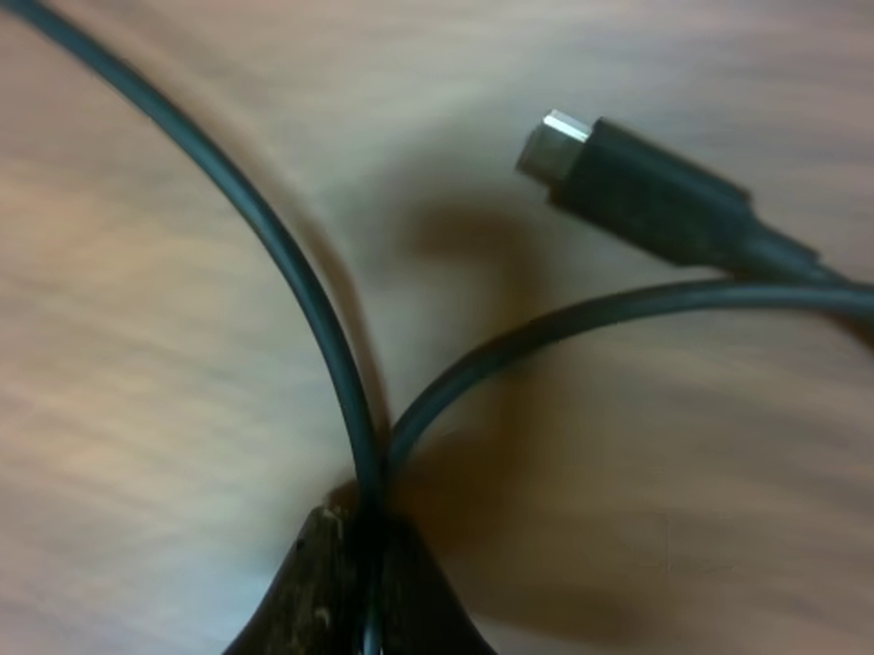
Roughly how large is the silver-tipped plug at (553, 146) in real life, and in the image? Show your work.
True size ≈ 1.0 cm
Edges: (537, 179), (569, 116)
Size in pixels = √((569 - 537)² + (179 - 116)²) = 71 px
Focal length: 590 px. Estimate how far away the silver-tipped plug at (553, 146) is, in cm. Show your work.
Distance = focal length · true size / size in pixels = 590 · 1.0 / 71 = 8.3 cm
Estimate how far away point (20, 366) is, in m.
0.103
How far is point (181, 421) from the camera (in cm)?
10.0
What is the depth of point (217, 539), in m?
0.102
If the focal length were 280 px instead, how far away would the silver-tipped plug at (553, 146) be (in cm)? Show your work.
Distance = focal length · true size / size in pixels = 280 · 1.0 / 71 = 3.9 cm
